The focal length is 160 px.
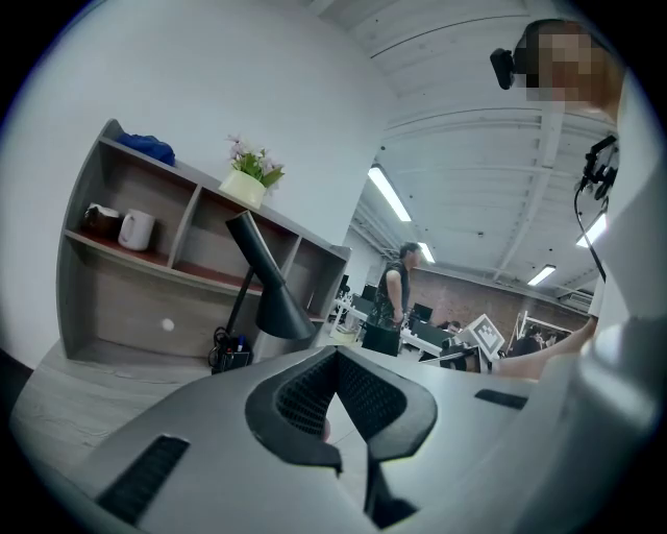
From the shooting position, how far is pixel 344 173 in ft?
2.566

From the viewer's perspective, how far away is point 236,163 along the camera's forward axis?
37.0 centimetres

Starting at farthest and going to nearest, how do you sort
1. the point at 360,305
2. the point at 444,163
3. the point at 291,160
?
the point at 360,305 > the point at 444,163 > the point at 291,160

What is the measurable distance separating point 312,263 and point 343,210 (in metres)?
0.349

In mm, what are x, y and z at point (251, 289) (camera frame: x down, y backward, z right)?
(64, -427, -236)

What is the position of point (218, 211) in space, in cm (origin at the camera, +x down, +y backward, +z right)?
(-17.9, -42.0, -36.3)

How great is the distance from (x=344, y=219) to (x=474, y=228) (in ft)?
10.033

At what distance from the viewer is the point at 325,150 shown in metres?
0.667

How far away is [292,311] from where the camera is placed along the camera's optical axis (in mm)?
340

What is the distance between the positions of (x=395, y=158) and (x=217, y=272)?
2485 millimetres

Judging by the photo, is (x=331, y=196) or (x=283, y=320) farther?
(x=331, y=196)

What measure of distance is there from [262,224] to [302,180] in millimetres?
275

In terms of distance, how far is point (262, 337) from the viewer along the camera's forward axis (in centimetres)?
49.9

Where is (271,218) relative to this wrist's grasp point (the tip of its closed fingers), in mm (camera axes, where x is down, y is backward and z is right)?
(-197, -322, -187)

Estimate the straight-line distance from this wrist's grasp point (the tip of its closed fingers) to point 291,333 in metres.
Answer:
0.257

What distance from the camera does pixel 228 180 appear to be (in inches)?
14.03

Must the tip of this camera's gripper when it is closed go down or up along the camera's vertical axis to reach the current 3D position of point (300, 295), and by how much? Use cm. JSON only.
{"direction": "down", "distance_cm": 7.7}

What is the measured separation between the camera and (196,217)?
1.245 feet

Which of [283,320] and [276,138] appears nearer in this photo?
[283,320]

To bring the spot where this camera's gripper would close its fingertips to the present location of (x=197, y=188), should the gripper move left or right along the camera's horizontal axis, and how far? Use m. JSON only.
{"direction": "left", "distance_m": 0.321}

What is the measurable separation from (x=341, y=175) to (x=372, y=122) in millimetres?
620

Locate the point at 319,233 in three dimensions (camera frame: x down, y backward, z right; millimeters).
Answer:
(-165, -741, -65)

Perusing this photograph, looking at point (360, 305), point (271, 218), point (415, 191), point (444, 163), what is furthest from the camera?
point (360, 305)

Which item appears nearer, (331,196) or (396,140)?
(331,196)

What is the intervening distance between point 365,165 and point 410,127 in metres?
1.274

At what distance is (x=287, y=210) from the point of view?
60.2cm

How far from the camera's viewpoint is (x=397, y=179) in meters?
2.276
